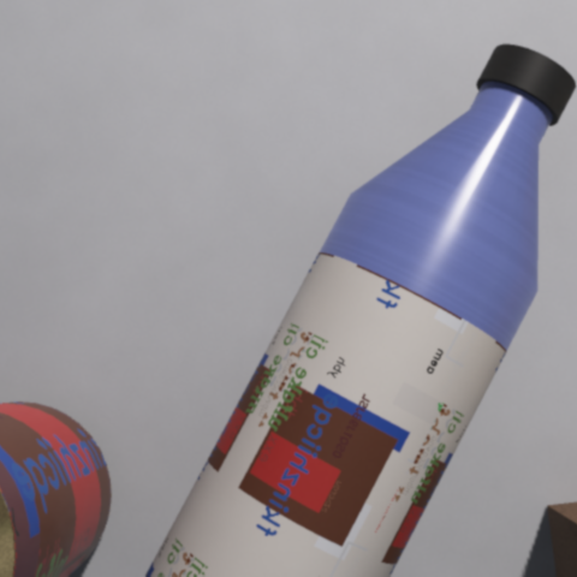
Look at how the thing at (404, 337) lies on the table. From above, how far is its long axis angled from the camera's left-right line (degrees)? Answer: 62°
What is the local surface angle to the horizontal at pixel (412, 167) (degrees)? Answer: 53°
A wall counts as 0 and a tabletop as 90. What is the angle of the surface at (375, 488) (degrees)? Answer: 66°
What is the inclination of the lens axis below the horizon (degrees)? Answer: 85°
